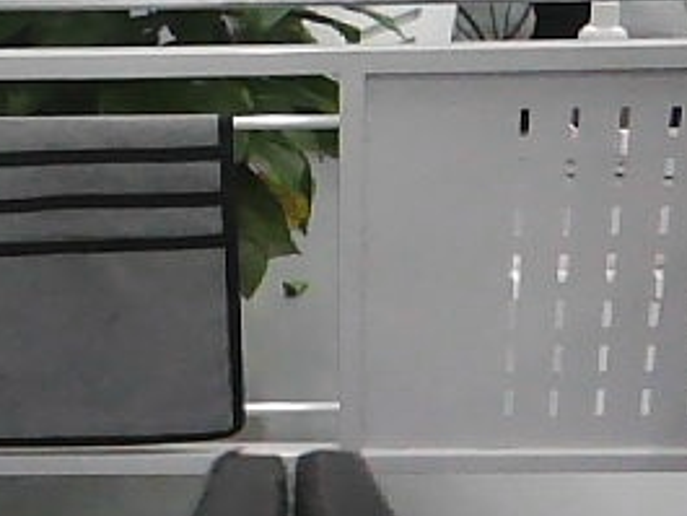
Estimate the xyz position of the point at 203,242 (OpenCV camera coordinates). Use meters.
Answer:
(-0.114, -0.012, 1.033)

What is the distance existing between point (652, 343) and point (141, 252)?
1.425ft

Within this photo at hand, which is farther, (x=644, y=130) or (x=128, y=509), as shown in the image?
(x=128, y=509)

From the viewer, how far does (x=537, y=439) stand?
1134 millimetres

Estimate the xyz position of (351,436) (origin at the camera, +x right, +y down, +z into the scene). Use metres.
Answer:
(0.006, 0.157, 1.124)

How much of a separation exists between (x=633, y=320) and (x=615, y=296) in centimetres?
2.7

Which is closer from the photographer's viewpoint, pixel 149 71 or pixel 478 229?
pixel 149 71

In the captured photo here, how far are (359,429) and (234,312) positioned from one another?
0.155 m

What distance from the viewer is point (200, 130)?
99.8 cm

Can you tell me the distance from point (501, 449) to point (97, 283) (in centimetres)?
38.0

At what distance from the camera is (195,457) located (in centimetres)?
111.3

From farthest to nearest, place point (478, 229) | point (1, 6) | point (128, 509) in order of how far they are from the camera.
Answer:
point (128, 509) > point (478, 229) > point (1, 6)

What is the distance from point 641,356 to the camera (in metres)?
1.101

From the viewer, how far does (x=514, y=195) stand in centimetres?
103.9

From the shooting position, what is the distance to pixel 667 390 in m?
1.114

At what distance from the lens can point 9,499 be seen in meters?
1.783

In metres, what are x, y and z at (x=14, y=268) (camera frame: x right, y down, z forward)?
(-0.269, 0.009, 1.037)

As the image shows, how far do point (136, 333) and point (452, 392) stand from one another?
27.6 centimetres

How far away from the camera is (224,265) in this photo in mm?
1042

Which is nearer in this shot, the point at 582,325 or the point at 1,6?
the point at 1,6

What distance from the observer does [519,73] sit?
994 millimetres

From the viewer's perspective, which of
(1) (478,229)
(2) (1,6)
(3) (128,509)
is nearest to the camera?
(2) (1,6)

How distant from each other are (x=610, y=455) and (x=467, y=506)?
64.9cm
